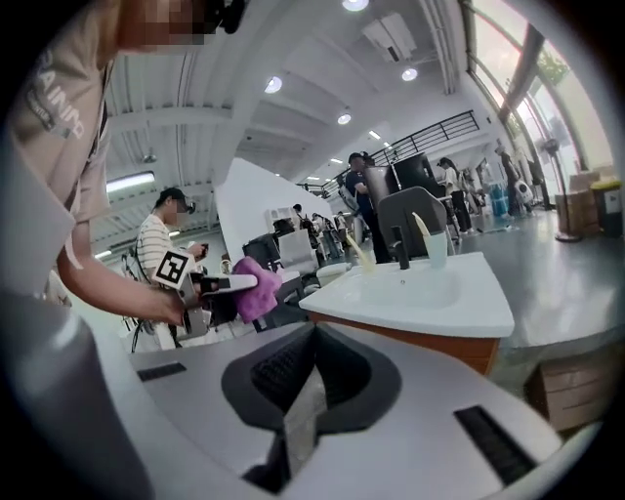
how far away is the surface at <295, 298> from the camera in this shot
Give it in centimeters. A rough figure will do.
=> 178
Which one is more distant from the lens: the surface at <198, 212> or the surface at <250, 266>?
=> surface at <198, 212>
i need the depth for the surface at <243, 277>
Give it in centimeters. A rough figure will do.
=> 26
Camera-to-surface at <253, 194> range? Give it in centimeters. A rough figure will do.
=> 359
